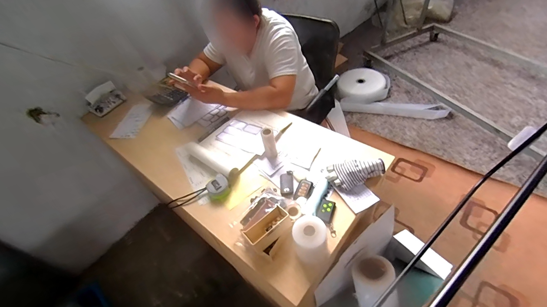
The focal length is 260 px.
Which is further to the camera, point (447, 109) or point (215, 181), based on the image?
point (447, 109)

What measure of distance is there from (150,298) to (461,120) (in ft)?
6.872

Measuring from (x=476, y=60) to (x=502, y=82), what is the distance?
0.347 meters

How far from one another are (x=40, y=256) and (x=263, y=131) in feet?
4.338

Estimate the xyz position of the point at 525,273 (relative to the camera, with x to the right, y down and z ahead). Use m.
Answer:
(1.077, 0.513, 1.117)

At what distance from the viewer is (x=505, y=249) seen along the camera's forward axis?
1.187 metres

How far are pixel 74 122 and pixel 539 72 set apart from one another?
9.647 feet

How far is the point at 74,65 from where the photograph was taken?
106.6 centimetres

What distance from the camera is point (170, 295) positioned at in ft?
4.119

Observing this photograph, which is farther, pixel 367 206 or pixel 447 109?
pixel 447 109

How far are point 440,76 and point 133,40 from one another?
2201 millimetres

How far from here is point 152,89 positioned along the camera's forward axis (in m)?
1.106

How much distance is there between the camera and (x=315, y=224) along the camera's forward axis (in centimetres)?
55.7

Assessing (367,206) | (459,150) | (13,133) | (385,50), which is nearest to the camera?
(367,206)

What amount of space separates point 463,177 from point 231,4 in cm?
150.8

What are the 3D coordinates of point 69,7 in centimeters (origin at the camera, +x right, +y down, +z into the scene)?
(-80.6, -57.8, 103.1)

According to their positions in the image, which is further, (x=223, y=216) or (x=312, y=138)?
(x=312, y=138)

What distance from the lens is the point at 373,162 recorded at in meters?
0.700

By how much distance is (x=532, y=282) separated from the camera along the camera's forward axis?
3.590 ft

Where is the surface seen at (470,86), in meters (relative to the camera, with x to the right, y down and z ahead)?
(1.481, -0.500, 1.961)

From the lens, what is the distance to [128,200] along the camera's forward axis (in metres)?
1.554

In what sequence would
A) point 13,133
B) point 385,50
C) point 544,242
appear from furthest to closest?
point 385,50 → point 544,242 → point 13,133

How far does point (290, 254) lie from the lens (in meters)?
0.616
